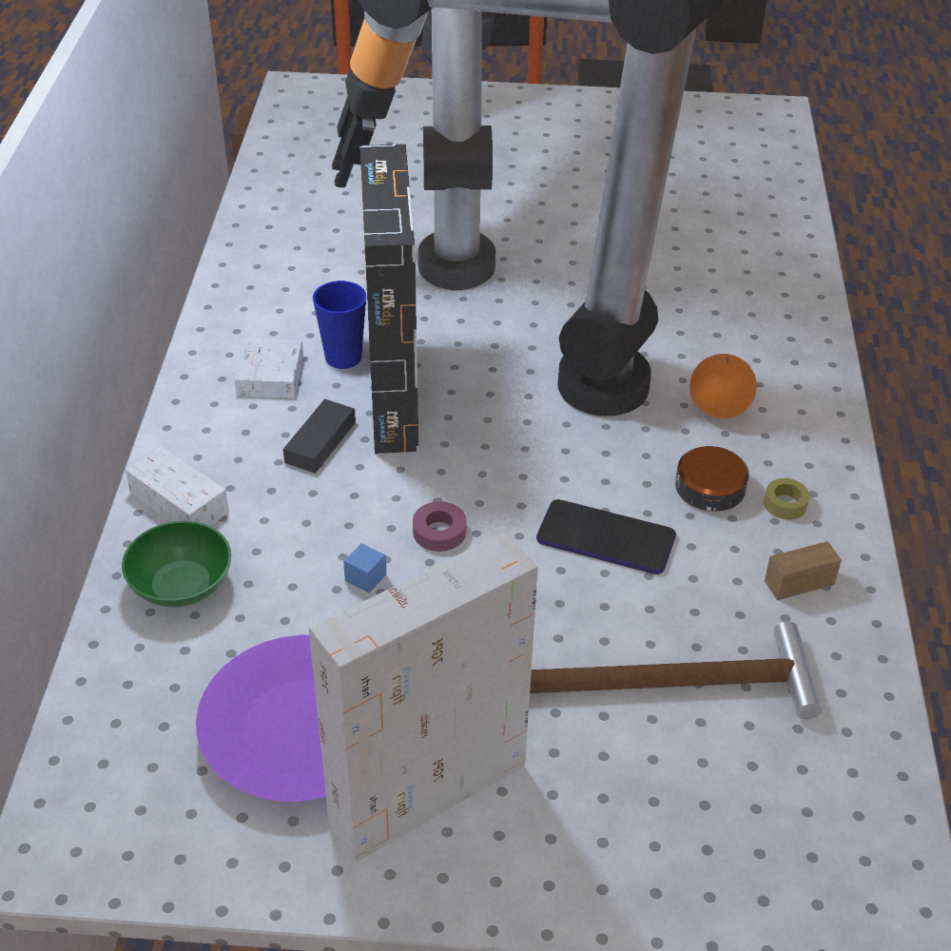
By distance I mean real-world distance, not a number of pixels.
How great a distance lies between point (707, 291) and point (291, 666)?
0.860 metres

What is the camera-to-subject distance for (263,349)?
1.864 metres

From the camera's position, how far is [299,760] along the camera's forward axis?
4.707 feet

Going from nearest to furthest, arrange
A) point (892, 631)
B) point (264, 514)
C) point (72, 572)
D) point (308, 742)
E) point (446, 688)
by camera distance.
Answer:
point (446, 688), point (308, 742), point (892, 631), point (264, 514), point (72, 572)

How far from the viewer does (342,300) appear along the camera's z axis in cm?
187.0

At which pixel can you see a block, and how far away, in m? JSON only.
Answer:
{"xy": [802, 571], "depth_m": 1.580}

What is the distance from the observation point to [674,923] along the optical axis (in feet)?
4.317

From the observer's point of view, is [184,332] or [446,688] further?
[184,332]

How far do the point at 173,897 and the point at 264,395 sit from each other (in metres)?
0.709

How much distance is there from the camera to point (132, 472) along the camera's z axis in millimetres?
1681

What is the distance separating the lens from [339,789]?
1302 millimetres

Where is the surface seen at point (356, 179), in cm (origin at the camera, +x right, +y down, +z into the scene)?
(-18.5, -45.9, 221.3)

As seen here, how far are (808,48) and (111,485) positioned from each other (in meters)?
3.009

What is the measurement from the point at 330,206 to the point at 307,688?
35.90 inches

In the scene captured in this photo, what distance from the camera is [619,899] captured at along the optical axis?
1333 mm

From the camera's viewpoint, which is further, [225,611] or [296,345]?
[296,345]

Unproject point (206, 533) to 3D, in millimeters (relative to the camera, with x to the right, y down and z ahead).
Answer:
(-304, 65, 1620)

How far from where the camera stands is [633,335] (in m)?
1.756
